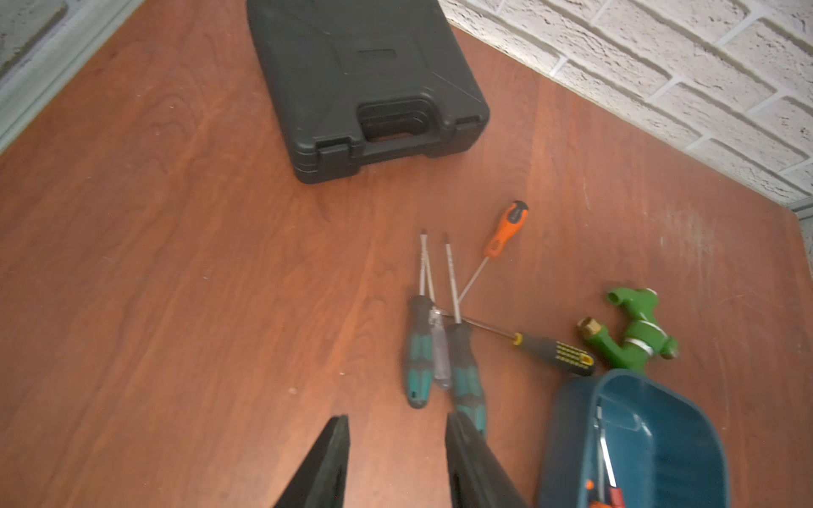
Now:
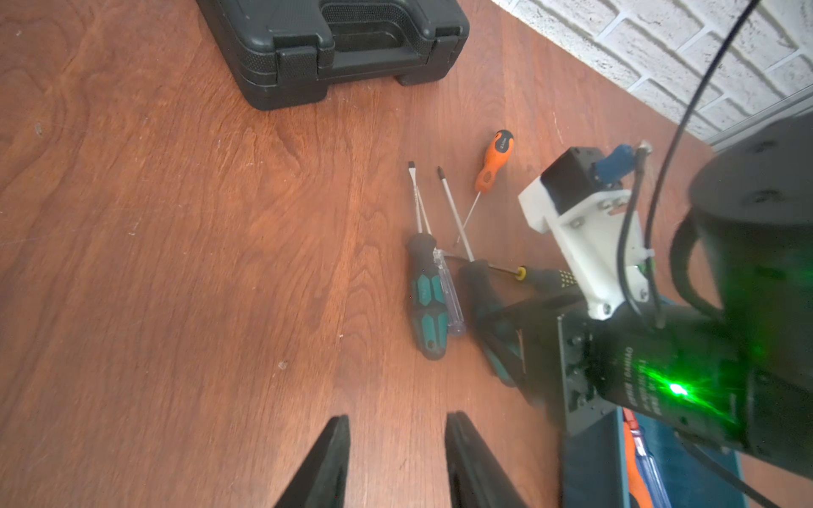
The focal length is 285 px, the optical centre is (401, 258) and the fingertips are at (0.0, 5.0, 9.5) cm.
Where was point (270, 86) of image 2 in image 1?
[312, 172]
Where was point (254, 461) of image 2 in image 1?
[262, 461]
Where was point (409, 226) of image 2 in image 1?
[414, 286]
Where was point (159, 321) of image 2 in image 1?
[214, 344]
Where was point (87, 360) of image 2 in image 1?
[166, 365]
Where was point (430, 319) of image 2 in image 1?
[415, 373]
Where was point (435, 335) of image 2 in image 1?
[418, 387]
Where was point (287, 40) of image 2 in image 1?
[326, 142]
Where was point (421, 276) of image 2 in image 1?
[414, 333]
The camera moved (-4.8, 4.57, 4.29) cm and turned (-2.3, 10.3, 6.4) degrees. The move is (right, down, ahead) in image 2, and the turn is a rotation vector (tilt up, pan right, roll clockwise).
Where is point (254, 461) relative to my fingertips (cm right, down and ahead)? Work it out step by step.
Match in image 1: (262, 461)
Lens distortion: small, but non-square pixels can throw off triangulation
Estimated depth ≈ 18.5 cm
Right of the camera ≈ -9.5 cm
Down from the camera ≈ 12.3 cm
Offset = (right, down, depth) - fingertips = (-9.5, 12.3, 18.5) - (0.0, 5.0, 9.5) = (-9.5, 7.3, 9.0) cm
Between the fingers? no
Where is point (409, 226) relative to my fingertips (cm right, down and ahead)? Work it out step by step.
Match in image 1: (414, 286)
Lens distortion: small, but non-square pixels can throw off triangulation
Estimated depth ≈ 27.6 cm
Right of the camera ≈ 0.8 cm
Down from the camera ≈ -2.9 cm
Offset = (right, down, depth) - fingertips = (0.8, -2.9, 27.6) - (0.0, 5.0, 9.5) = (0.8, -7.9, 18.1) cm
Between the fingers? no
